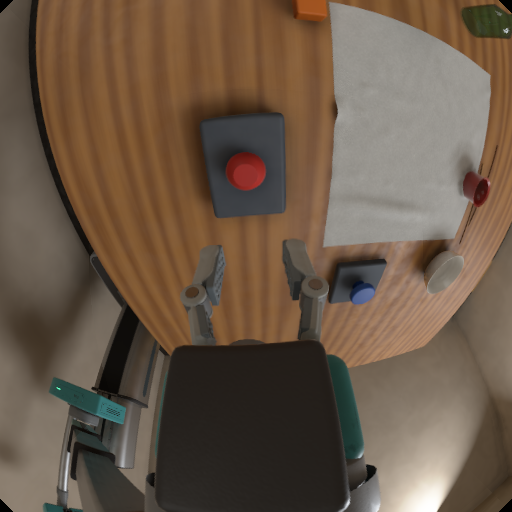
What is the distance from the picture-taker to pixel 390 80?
0.20 m

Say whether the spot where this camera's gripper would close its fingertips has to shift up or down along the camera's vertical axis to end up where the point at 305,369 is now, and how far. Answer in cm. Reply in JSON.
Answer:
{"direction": "down", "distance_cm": 1.6}

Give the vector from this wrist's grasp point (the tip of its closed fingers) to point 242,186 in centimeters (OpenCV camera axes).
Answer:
(-1.5, -9.1, 13.7)

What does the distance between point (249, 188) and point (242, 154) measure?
0.148 ft

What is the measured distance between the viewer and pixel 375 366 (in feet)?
6.73

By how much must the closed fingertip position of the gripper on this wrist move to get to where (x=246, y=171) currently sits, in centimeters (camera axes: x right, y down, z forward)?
(-1.0, -10.7, 12.5)

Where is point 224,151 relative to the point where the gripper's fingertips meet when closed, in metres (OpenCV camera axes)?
(-0.039, -0.139, 0.131)

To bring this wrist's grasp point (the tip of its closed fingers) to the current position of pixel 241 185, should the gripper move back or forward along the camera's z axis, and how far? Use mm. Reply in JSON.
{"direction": "forward", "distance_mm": 136}

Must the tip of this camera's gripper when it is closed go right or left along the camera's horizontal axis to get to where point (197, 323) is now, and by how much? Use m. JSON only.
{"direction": "left", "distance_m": 0.023}

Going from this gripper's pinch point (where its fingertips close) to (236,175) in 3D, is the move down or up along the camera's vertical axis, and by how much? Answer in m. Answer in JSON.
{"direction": "up", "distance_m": 0.103}

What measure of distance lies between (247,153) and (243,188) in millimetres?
46

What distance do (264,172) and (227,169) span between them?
1.86 inches

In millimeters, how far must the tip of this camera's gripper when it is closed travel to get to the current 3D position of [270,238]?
268

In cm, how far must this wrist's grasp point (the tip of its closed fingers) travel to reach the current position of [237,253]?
28.6

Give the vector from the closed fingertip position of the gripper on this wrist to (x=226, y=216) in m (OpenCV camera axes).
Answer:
(-0.043, -0.063, 0.194)

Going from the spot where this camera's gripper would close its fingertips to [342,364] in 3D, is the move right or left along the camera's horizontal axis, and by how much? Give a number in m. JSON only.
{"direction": "right", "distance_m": 0.027}

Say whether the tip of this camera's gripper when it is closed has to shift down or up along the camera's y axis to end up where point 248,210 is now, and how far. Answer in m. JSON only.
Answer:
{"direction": "up", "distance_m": 0.071}

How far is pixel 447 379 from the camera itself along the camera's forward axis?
1.61 m

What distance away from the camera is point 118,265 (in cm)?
41.5

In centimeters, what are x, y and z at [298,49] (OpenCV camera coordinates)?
(5.7, -27.6, 18.4)
